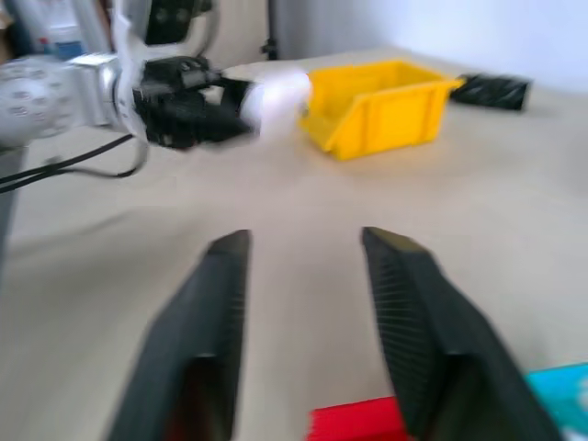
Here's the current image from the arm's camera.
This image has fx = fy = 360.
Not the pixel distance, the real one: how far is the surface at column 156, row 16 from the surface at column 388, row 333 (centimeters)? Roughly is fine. They're about 24 cm apart.
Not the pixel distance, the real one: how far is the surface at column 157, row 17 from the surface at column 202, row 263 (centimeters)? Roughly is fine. They're about 21 cm apart.
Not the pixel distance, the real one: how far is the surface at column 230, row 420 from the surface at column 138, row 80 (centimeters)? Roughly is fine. They're about 24 cm apart.
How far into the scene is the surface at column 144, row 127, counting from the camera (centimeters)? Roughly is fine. I'd say 27 cm.
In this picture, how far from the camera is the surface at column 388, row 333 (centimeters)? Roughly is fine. I'd estimate 8 cm.
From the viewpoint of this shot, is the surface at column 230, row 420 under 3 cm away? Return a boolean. False
